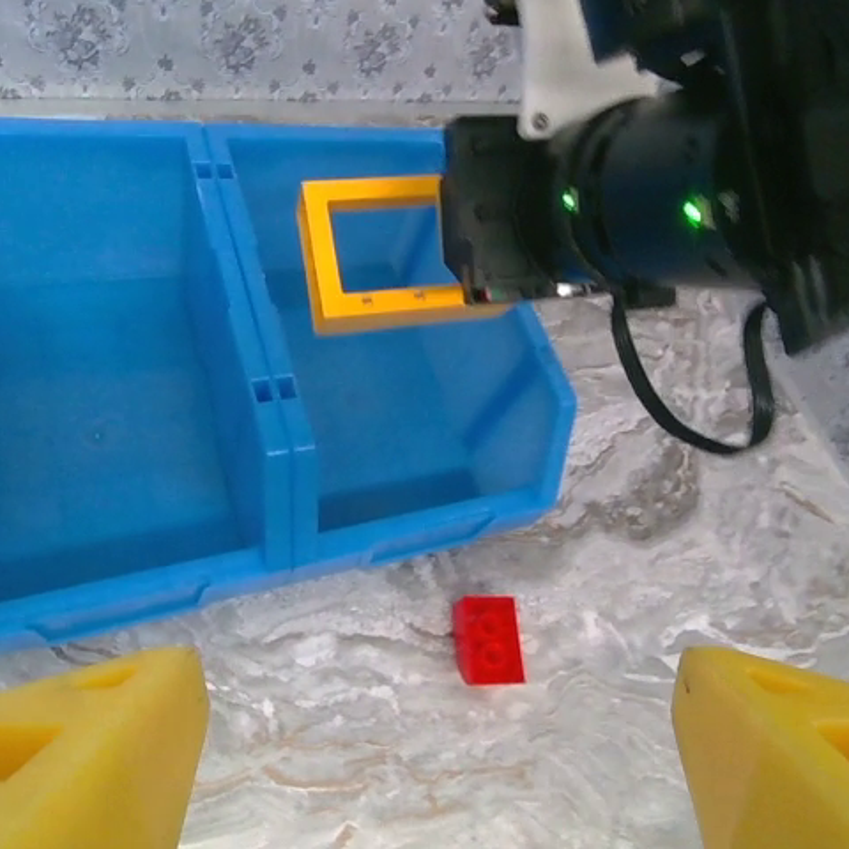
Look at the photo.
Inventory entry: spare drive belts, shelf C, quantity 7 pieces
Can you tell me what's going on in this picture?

A gripper's yellow fingers frame a marbled surface with a small red block and blue bins on it, while a dark robotic arm with an orange frame at its end reaches in from the upper right.

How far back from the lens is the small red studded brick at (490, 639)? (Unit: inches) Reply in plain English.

Roughly 14.9 in.

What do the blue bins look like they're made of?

They seem to be made of plastic.

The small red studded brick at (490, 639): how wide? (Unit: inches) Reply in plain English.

About 1.5 in across.

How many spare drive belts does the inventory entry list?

7 pieces

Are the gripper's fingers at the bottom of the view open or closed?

Wide open

